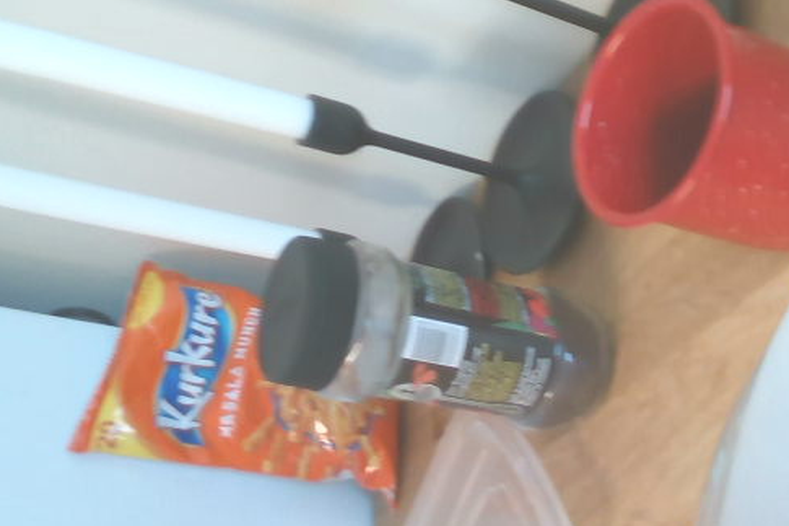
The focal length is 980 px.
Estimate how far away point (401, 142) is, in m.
0.50
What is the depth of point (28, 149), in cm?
58.7
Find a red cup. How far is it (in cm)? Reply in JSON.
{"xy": [716, 127], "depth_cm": 31.5}
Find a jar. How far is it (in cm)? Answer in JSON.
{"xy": [440, 341], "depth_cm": 41.1}
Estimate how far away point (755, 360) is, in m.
0.38
